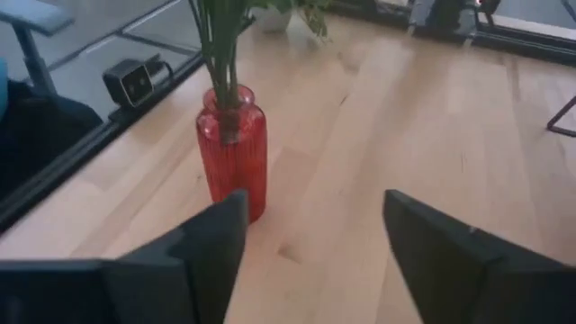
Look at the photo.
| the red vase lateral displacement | 5.0 cm to the left |
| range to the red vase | 21.7 cm |
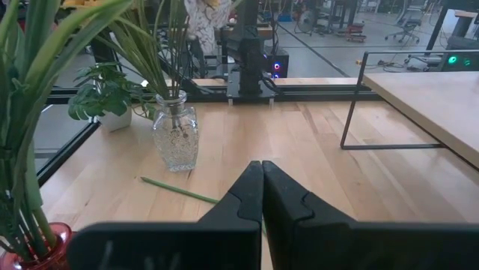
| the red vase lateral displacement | 12.3 cm to the left |
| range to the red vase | 14.8 cm |
